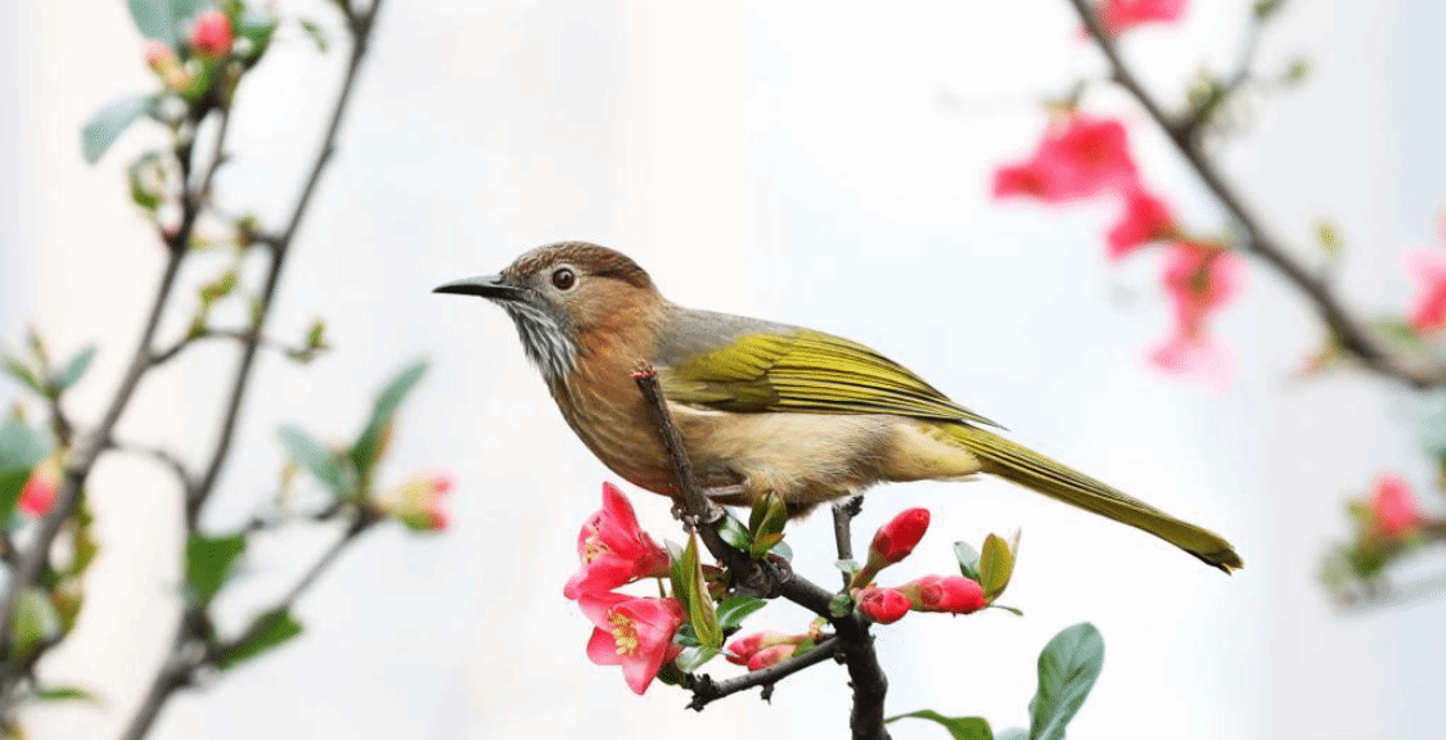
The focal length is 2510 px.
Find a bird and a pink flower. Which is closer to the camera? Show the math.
Bird: pixel (764, 397), depth ≈ 59.5 cm
Pink flower: pixel (1073, 163), depth ≈ 78.8 cm
Depths: 59.5 < 78.8
Closer: bird
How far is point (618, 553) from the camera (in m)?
0.49
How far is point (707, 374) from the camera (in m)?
0.60
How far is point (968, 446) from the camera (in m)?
0.61
